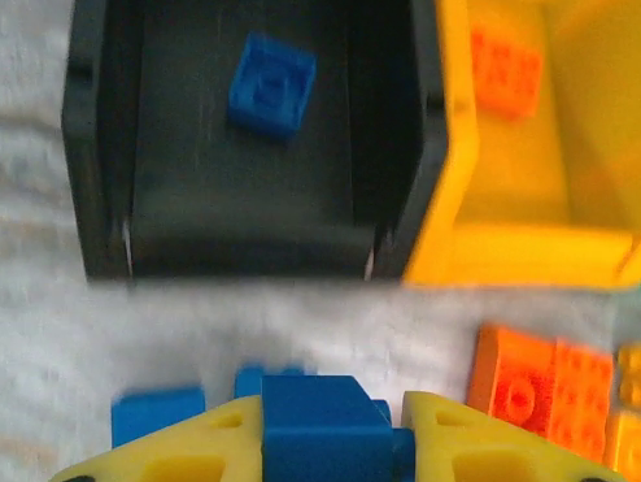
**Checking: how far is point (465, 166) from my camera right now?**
6.9 in

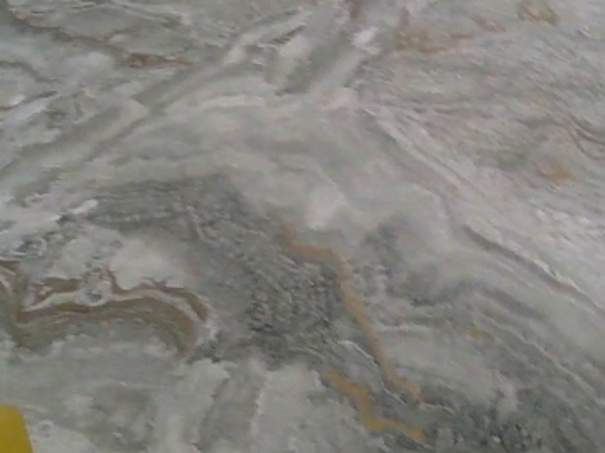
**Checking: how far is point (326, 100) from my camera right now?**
8.5 in

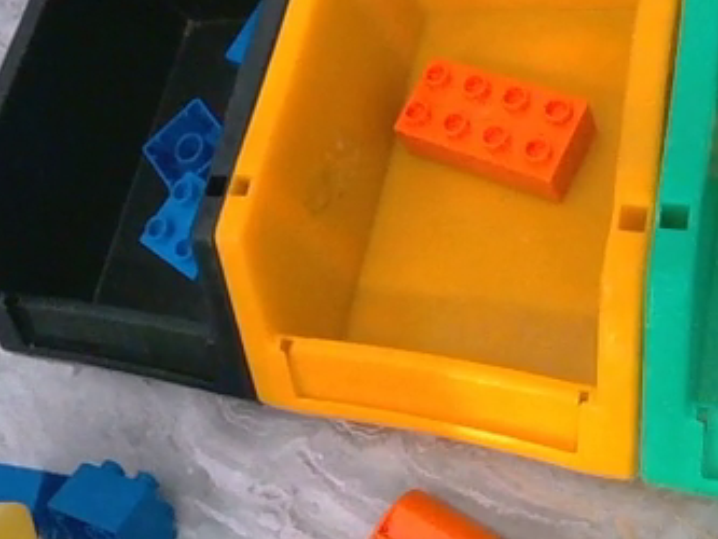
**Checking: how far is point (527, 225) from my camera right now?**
11.5 in

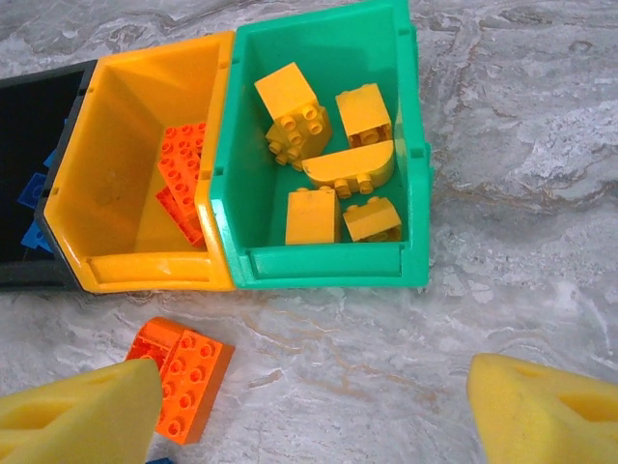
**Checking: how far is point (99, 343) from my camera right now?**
11.5 in

